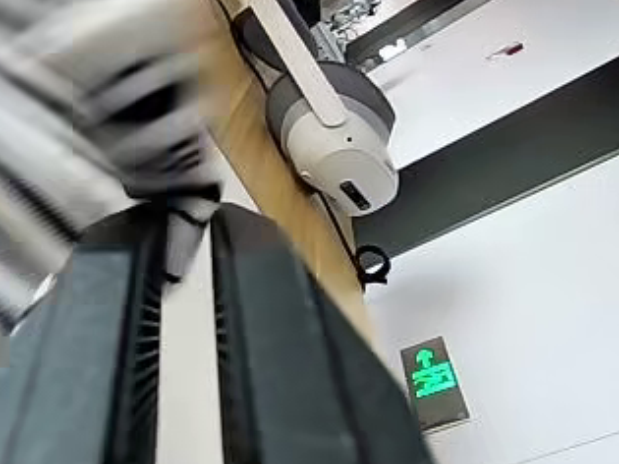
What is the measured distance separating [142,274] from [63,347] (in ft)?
0.05

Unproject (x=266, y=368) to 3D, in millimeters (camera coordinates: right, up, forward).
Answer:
(-5, -14, 63)

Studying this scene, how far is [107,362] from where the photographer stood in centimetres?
6.0

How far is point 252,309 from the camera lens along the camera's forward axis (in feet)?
0.22

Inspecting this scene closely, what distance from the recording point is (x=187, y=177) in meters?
0.10

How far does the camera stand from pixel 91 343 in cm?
6.1

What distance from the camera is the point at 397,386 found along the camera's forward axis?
0.215ft

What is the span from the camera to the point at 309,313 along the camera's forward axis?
0.226 feet

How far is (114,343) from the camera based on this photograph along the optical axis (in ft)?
0.20

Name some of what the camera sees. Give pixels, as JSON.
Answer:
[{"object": "cloth", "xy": [111, 69]}]

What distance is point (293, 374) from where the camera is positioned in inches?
2.46

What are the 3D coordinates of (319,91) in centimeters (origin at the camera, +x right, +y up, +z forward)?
(0.9, 12.7, 54.3)
